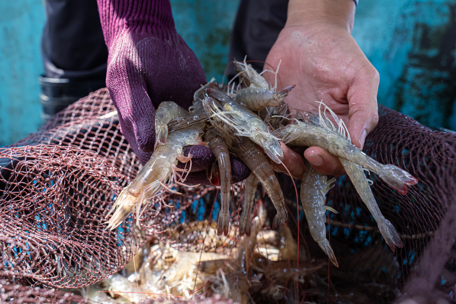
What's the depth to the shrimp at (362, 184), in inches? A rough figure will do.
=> About 14 inches from the camera.
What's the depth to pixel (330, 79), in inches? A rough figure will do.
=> About 18 inches from the camera.
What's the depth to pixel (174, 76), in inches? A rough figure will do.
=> About 17 inches from the camera.
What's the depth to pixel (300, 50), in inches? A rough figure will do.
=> About 19 inches from the camera.
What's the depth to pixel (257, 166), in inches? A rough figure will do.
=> About 14 inches from the camera.
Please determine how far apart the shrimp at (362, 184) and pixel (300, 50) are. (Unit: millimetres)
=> Best guess: 203 millimetres.
